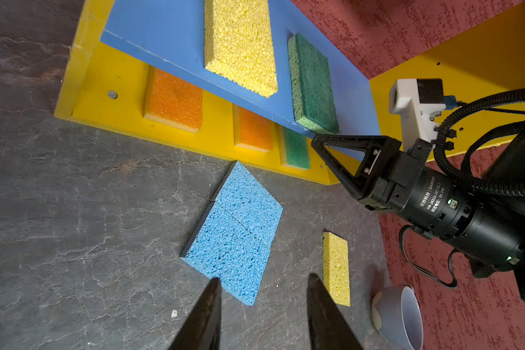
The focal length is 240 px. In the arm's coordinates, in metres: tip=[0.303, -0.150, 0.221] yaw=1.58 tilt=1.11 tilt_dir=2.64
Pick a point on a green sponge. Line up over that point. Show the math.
Green sponge: pixel (310, 69)
Spot straight below the gripper: (109, 279)
Gap right in the image ≈ 0.130 m
Gap up in the image ≈ 0.221 m
Image right, in the arm's axes = (cos(yaw), sin(yaw)) = (cos(1.58), sin(1.58)) = (-0.009, 1.000)
Image up, in the arm's axes = (-sin(yaw), cos(yaw)) = (-1.000, -0.009)
Move = gap right · image right + gap up · image up = 0.130 · (-0.009, 1.000) + 0.221 · (-1.000, -0.009) = (-0.222, 0.128) m
New position = tip + move = (0.303, -0.150) + (-0.222, 0.128) = (0.081, -0.022) m
Length of the move = √((-0.222)² + 0.128²) = 0.256 m
Lined up to begin with (within 0.02 m)? 0.256 ≥ 0.02, so no
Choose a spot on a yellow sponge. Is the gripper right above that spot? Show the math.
Yellow sponge: pixel (237, 25)
Spot straight below the gripper: (109, 279)
Gap right in the image ≈ 0.018 m
Gap up in the image ≈ 0.201 m
Image right, in the arm's axes = (cos(yaw), sin(yaw)) = (cos(1.58), sin(1.58)) = (-0.009, 1.000)
Image up, in the arm's axes = (-sin(yaw), cos(yaw)) = (-1.000, -0.009)
Move = gap right · image right + gap up · image up = 0.018 · (-0.009, 1.000) + 0.201 · (-1.000, -0.009) = (-0.201, 0.016) m
New position = tip + move = (0.303, -0.150) + (-0.201, 0.016) = (0.102, -0.134) m
Length of the move = √((-0.201)² + 0.016²) = 0.202 m
Lined up (within 0.02 m)? 0.202 ≥ 0.02, so no
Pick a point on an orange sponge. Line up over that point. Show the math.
Orange sponge: pixel (172, 107)
Spot straight below the gripper: (109, 279)
Gap right in the image ≈ 0.019 m
Gap up in the image ≈ 0.180 m
Image right, in the arm's axes = (cos(yaw), sin(yaw)) = (cos(1.58), sin(1.58)) = (-0.009, 1.000)
Image up, in the arm's axes = (-sin(yaw), cos(yaw)) = (-1.000, -0.009)
Move = gap right · image right + gap up · image up = 0.019 · (-0.009, 1.000) + 0.180 · (-1.000, -0.009) = (-0.180, 0.017) m
New position = tip + move = (0.303, -0.150) + (-0.180, 0.017) = (0.123, -0.133) m
Length of the move = √((-0.180)² + 0.017²) = 0.181 m
Lined up to begin with (within 0.02 m)? 0.181 ≥ 0.02, so no
